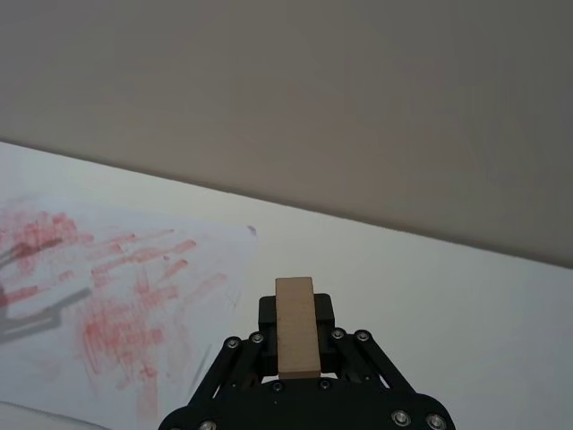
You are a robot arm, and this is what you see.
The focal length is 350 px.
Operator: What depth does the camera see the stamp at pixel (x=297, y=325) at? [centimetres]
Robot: Its depth is about 14.7 centimetres.
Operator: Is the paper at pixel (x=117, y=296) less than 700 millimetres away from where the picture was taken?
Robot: yes
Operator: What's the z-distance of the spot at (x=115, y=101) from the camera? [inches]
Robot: About 16.3 inches from the camera.
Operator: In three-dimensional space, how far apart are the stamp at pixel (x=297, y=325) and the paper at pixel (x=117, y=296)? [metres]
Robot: Best guess: 0.216 metres.
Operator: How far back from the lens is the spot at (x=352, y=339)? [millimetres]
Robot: It's roughly 141 millimetres from the lens.
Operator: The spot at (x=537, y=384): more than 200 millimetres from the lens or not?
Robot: yes
